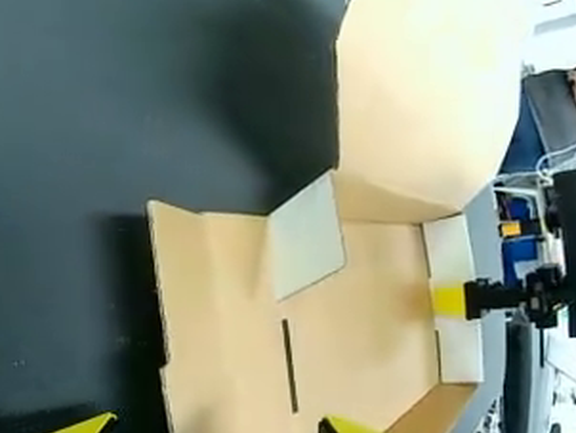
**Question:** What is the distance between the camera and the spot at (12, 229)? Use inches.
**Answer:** 3.7 in

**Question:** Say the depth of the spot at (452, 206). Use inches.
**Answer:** 11.4 in

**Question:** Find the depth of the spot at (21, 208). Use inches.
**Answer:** 3.9 in

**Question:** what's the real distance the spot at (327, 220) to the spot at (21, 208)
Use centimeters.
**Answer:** 10.6 cm

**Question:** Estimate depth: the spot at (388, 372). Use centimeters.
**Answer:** 23.8 cm

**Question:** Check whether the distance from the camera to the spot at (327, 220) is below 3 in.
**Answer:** No

